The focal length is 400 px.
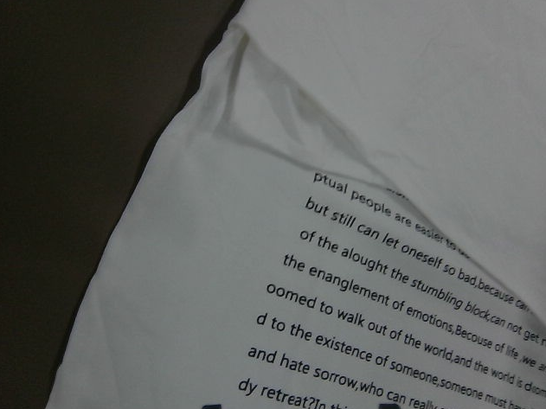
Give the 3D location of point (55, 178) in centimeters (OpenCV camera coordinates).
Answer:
(-12.5, -1.5, 23.1)

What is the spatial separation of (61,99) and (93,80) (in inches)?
0.86

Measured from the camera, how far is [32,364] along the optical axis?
222 millimetres

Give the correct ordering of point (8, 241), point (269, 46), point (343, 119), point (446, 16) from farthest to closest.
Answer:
point (446, 16)
point (343, 119)
point (269, 46)
point (8, 241)

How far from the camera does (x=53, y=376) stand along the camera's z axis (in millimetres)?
226

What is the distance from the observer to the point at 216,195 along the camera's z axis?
265 millimetres

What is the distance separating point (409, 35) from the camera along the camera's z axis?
33.3cm

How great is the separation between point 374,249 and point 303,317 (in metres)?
0.078

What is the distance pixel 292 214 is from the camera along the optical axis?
0.287 metres

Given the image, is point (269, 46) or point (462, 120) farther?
point (462, 120)

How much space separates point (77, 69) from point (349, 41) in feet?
0.635

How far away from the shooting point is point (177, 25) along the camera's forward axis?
0.855 feet

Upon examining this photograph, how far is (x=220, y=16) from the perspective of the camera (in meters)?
0.272

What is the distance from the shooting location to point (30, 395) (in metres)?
0.221

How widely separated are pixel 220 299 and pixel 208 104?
5.05 inches

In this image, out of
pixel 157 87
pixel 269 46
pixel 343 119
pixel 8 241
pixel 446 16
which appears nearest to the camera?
pixel 8 241

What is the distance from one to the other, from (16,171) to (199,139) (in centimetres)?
10.5

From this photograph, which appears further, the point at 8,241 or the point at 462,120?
the point at 462,120

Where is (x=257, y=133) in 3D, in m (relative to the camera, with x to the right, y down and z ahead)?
(-0.011, -0.049, 0.277)

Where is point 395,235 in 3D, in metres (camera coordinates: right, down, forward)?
(0.097, 0.025, 0.318)

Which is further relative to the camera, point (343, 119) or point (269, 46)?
point (343, 119)

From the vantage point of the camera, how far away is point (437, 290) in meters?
0.333

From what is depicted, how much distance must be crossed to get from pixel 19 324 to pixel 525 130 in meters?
0.434
